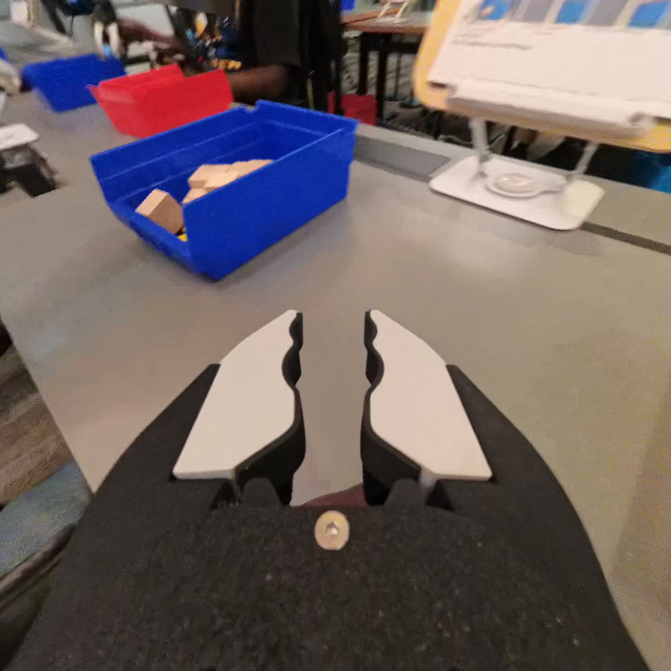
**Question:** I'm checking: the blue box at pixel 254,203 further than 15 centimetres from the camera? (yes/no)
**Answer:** Yes.

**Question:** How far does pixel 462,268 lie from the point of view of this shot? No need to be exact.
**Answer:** 35 centimetres.

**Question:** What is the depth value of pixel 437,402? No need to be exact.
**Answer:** 8 centimetres.

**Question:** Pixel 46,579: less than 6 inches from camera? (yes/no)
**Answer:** No.

